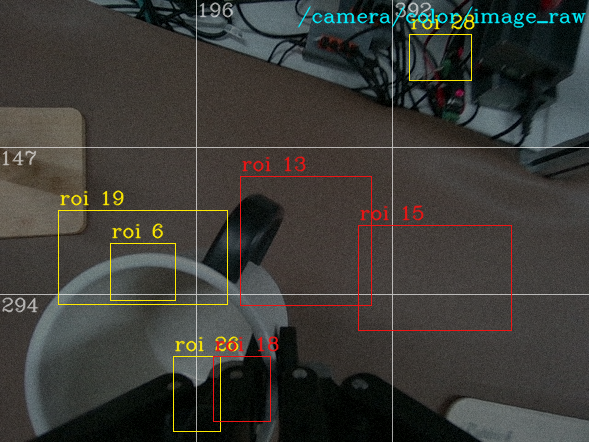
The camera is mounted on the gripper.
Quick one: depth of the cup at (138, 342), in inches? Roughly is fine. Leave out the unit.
7
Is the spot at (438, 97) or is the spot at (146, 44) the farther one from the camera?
spot at (438, 97)
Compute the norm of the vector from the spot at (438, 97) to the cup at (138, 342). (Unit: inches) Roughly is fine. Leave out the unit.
22
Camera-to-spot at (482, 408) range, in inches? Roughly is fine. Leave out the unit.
20
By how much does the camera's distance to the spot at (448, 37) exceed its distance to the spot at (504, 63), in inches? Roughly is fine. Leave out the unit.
3
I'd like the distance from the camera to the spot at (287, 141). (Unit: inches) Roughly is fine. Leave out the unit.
20
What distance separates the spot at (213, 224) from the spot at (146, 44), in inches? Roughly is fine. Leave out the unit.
10
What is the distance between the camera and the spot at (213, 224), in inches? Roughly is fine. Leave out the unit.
19
